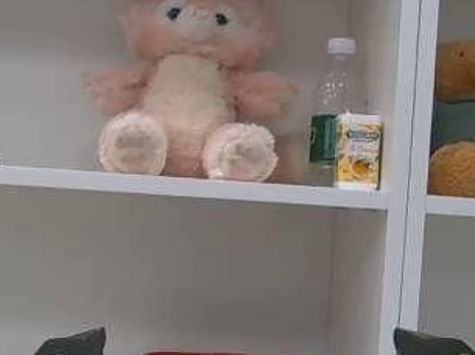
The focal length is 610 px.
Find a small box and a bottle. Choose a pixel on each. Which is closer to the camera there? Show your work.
Small box: at (358, 130), depth ~ 63.6 cm
Bottle: at (338, 94), depth ~ 70.5 cm
Comparison: 63.6 < 70.5
Closer to the camera: small box
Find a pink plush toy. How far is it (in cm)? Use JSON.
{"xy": [200, 36], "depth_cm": 71.2}
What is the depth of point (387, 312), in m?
0.609
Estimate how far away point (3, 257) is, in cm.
83.0
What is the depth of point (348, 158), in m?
0.638
